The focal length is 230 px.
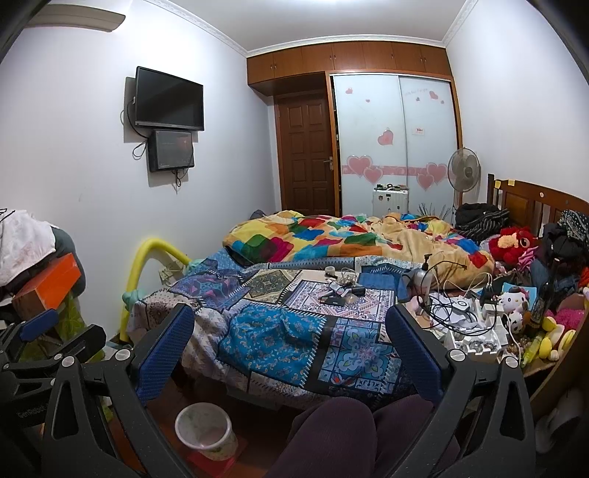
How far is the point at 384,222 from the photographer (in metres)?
1.445

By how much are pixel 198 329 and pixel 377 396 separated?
50.5cm

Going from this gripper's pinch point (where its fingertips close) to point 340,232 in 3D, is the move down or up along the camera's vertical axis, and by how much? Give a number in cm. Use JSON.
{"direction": "up", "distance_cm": 9.7}

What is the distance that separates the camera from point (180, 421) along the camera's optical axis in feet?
1.611

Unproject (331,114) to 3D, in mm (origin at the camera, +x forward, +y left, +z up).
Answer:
(2173, -482, 1417)

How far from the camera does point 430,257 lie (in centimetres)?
80.9

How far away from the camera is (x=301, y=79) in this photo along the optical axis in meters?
2.241

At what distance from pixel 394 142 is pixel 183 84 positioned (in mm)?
2089

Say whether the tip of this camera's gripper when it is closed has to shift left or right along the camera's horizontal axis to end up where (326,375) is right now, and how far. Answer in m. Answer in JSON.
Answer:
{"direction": "right", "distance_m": 0.093}

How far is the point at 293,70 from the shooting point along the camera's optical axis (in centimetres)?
209.1

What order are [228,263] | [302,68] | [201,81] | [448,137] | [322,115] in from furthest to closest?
[322,115] → [302,68] → [448,137] → [201,81] → [228,263]

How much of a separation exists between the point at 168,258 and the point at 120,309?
1.713ft

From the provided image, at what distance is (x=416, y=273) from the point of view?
71.3cm

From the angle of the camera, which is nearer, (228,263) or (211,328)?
(211,328)

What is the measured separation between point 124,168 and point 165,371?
1413 mm

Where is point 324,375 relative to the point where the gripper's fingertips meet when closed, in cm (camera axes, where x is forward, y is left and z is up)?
(34.7, -8.8, -28.0)

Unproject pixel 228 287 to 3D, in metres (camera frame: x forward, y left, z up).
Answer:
(0.745, 0.201, -0.149)

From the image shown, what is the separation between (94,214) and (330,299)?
121.9 centimetres

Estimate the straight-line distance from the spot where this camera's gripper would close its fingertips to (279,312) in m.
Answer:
0.516

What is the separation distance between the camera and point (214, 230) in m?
1.984

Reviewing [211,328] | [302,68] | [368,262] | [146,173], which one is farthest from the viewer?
[302,68]

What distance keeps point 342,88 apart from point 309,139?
3.153ft

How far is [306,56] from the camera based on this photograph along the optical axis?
198.1 centimetres

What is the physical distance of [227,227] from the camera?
219.3 centimetres

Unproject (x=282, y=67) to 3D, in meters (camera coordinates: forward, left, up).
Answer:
(2.107, 0.063, 2.091)

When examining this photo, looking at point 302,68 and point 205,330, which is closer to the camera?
point 205,330

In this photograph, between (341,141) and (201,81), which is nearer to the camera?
(201,81)
